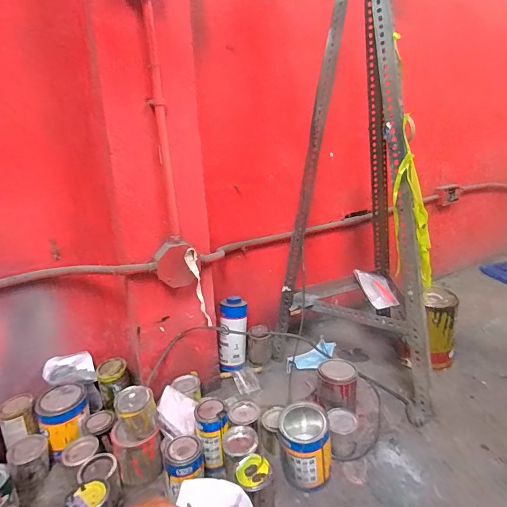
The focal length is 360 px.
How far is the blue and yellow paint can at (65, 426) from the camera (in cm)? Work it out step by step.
Edge pixels: (57, 385), (57, 458)
True size ≈ 16.7 cm
Apparent size = 458 - 385 = 73 px
Distance = focal length × true size / apparent size = 360 × 16.7 / 73 = 82.4 cm
